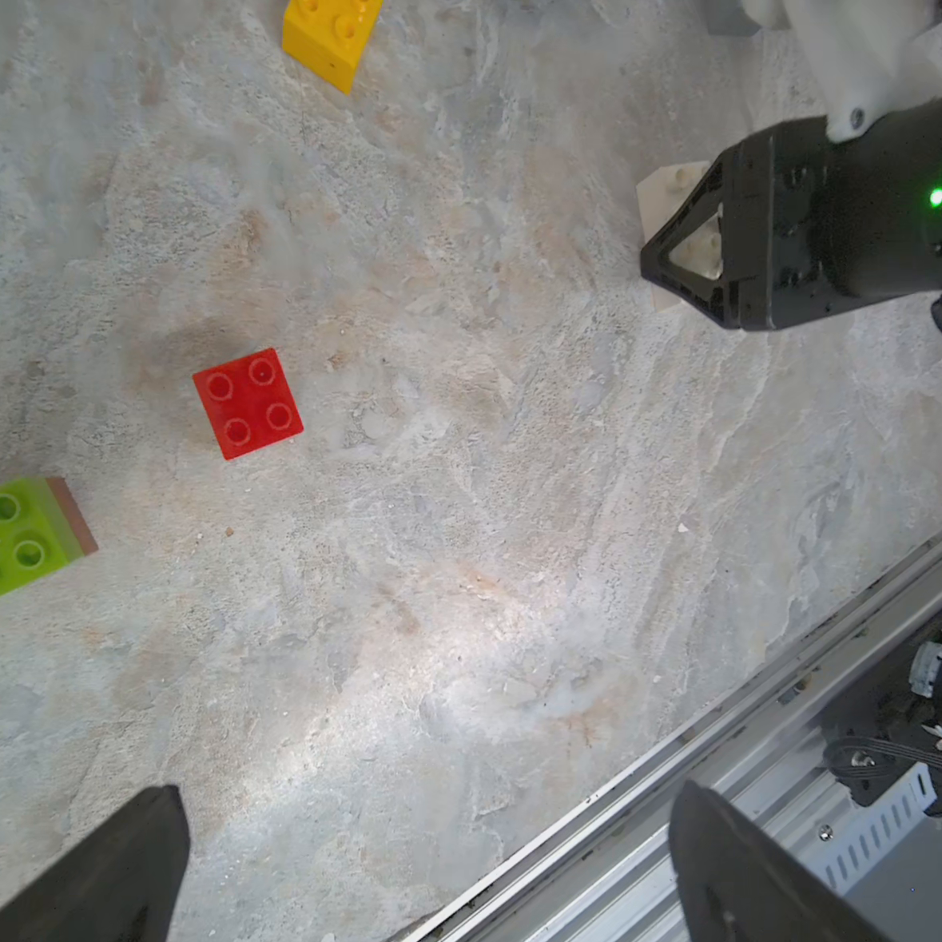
| alignment offset from the gripper's centerline to the yellow brick | left: 3.9cm; up: 14.4cm |
| the yellow brick depth along approach from the jaw tips | 20.8cm |
